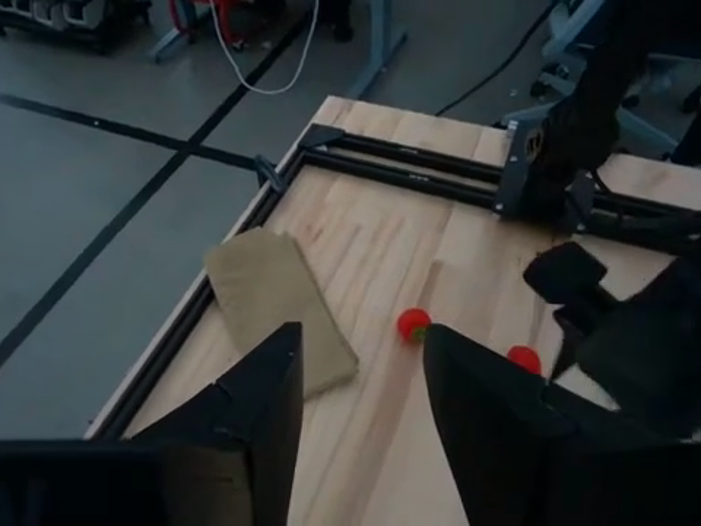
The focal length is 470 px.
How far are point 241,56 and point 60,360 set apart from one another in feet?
6.466

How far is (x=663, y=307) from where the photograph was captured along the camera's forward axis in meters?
0.298

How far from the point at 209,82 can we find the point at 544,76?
1721 mm

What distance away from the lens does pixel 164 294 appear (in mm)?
1680

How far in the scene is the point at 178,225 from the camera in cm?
188.6

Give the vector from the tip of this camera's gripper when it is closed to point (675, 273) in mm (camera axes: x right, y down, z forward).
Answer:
(196, -13, 191)

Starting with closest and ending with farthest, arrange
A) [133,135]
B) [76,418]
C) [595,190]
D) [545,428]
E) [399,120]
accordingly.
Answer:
1. [545,428]
2. [595,190]
3. [399,120]
4. [76,418]
5. [133,135]

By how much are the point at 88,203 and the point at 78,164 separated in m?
0.299

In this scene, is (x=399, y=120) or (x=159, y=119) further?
(x=159, y=119)

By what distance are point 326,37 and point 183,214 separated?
155.6 cm

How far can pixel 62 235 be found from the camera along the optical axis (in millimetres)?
1853

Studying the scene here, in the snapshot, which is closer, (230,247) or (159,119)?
(230,247)

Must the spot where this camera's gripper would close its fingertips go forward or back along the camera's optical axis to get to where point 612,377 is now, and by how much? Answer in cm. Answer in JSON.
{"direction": "forward", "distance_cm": 18.6}

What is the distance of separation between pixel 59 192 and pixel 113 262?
54.2cm

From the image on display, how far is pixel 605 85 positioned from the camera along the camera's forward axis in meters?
0.500

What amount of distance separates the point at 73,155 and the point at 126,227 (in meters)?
0.614

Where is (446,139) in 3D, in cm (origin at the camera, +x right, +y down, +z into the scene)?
(16.1, -21.0, 81.7)

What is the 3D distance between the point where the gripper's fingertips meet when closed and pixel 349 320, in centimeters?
48.6

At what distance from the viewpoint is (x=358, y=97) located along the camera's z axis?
2.437m

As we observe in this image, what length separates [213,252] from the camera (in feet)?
2.046

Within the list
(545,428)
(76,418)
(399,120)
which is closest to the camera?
(545,428)

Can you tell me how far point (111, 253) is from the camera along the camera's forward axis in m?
1.797

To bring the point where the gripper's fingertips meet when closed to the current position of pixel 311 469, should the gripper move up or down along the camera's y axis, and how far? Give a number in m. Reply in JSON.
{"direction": "down", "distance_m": 0.193}

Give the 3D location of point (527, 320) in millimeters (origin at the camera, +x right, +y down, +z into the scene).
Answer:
(220, 72, 601)

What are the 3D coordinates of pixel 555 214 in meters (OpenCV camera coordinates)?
(0.291, -0.070, 0.692)

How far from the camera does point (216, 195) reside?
1.996 m
